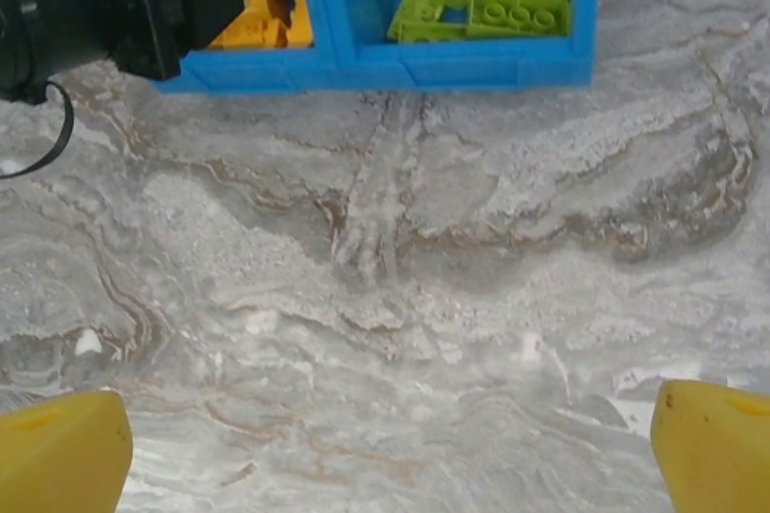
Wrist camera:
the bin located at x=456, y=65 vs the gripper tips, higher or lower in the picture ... higher
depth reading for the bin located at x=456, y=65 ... 13.8 in
